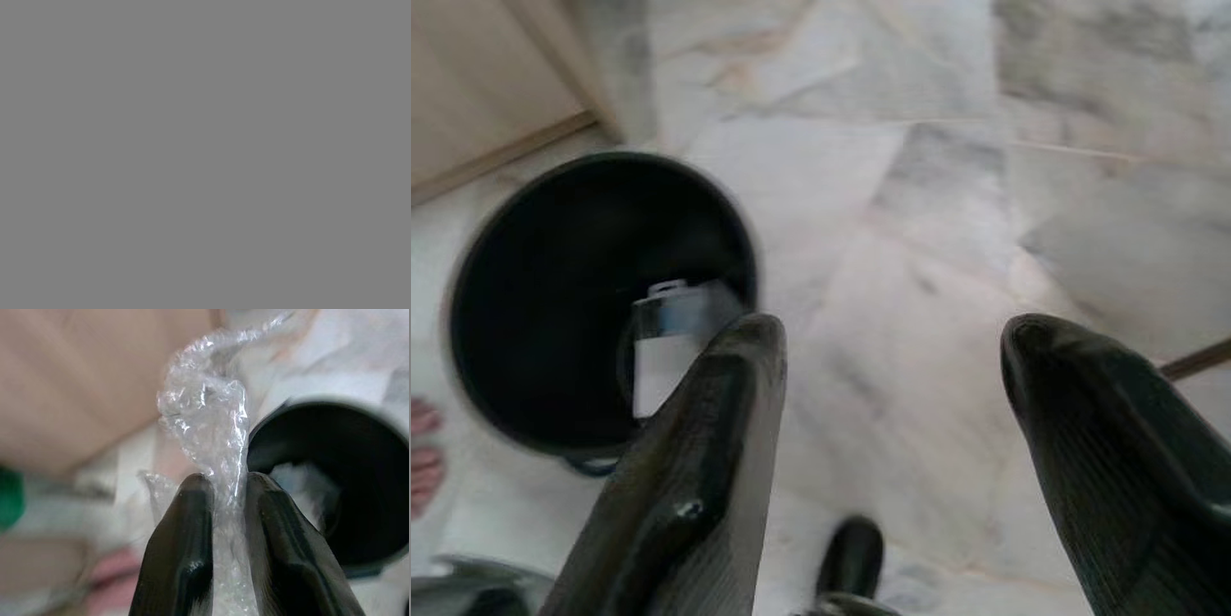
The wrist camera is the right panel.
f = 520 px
Q1. Based on this photo, what's the distance between pixel (1003, 513) and pixel (573, 69) in centimetres?
A1. 82.0

Q2. Tell me how far into the scene pixel (474, 169) sits, measured from the camera. Report lengths in centimetres.
A2. 84.2

Q3. I need the actual distance from pixel (967, 297) to pixel (1195, 211), not the on-screen one. Report lengths in centimetres.
A3. 41.0

Q4. Estimate depth: pixel (967, 297). Report lengths in centimetres.
A4. 75.2

Q5. What's the depth to pixel (836, 345) in centimetres?
A5. 73.7

Q6. What's the range from the camera to pixel (573, 69) in centimetres?
A6. 71.4

Q7. Checking: how far is pixel (1195, 211) from my camera right now in centimetres?
A7. 81.7

Q8. Give me the range from the camera to pixel (1164, 179). Report lengths in centimetres.
A8. 82.3

